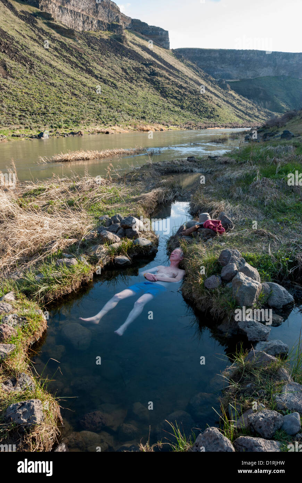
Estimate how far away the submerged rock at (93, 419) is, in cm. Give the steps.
Opposite edges: (79, 421), (107, 421)
Actual size ≈ 31.0 cm
Apparent size = 107 − 79 = 28 px
Focal length ≈ 270 px
Depth = focal length × actual size ÷ apparent size = 270 × 31.0 ÷ 28 = 298.9 cm
